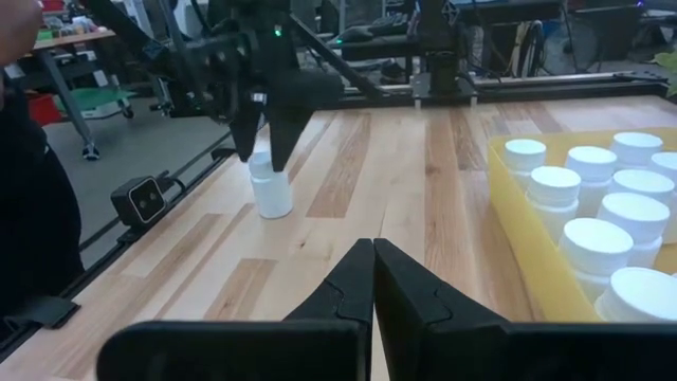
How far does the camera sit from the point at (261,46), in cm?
That's 31.5 centimeters.

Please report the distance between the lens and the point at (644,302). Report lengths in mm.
Approximately 167 millimeters.

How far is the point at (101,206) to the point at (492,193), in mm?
Just about 2432 millimeters.

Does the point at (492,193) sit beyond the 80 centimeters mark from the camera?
nope

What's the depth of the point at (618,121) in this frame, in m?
Approximately 0.536 meters.

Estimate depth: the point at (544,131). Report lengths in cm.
I'd estimate 53.2 centimeters.

